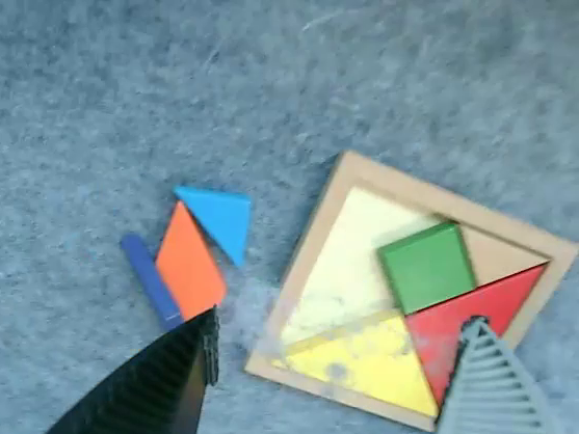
The green square has a width of 4 cm.
The vector from the blue triangle located at x=221, y=213 to the green square located at x=427, y=269 has a length of 10 cm.
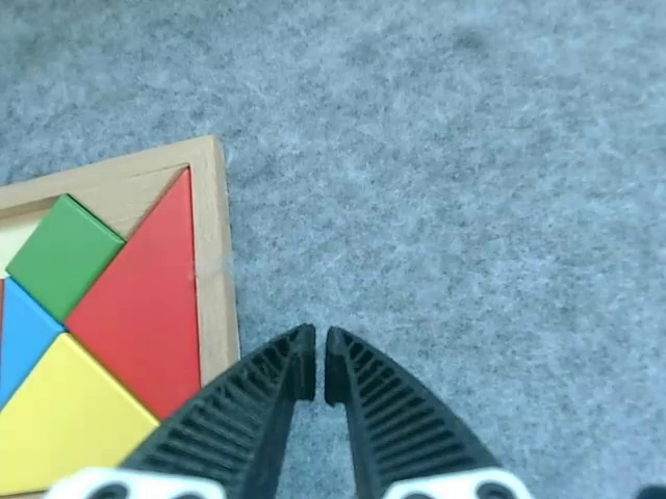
The vector from the large yellow triangle located at x=70, y=420 to the light blue triangle located at x=31, y=330 has a length of 4 cm.
